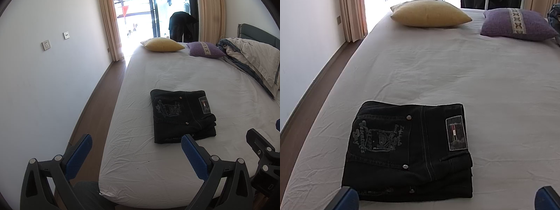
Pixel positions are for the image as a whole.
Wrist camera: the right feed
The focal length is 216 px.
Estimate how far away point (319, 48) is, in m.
1.612
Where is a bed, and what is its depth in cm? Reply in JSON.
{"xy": [516, 100], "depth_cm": 59.2}
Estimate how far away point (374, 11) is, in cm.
261.4
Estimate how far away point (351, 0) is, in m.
1.897
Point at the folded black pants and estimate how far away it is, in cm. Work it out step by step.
Position in the image: (409, 151)
Edge pixels: (347, 150), (470, 154)
Size in pixels = √((470 − 347)² + (154 − 150)²) = 123 px
True size ≈ 22.7 cm
Distance = focal length × true size ÷ size in pixels = 216 × 22.7 ÷ 123 = 39.9 cm
